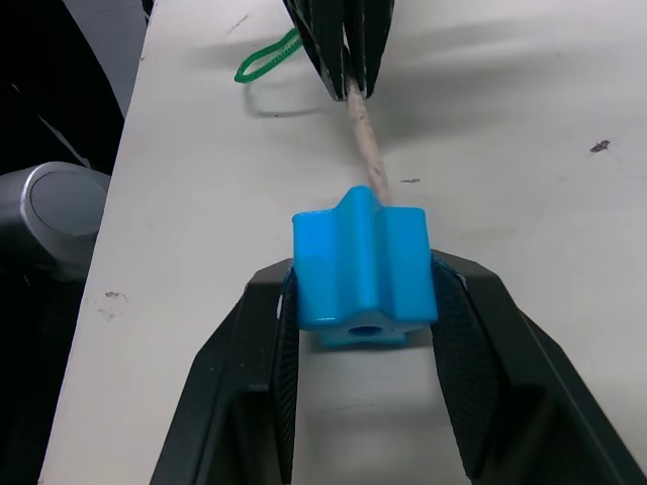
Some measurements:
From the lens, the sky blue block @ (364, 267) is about 3.1 inches away.
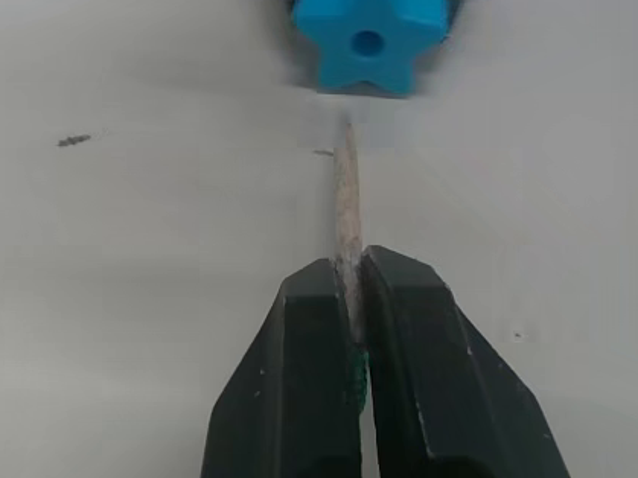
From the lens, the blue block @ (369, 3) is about 5.0 inches away.
